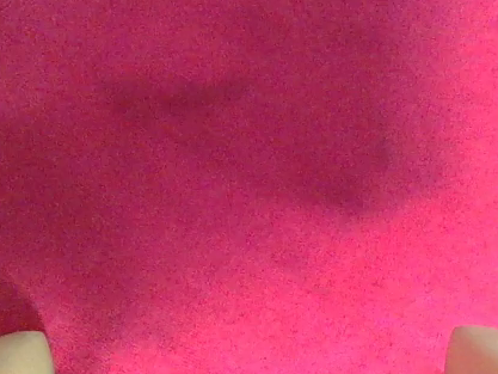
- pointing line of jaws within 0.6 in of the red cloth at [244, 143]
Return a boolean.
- false
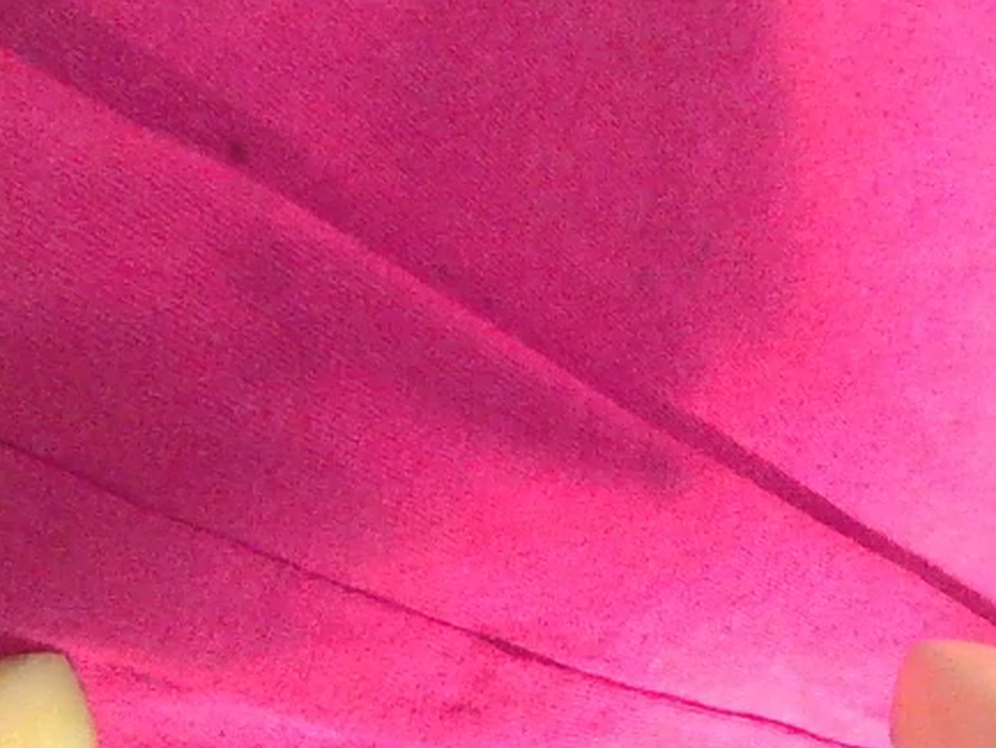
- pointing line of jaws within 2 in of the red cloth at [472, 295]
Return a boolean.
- true
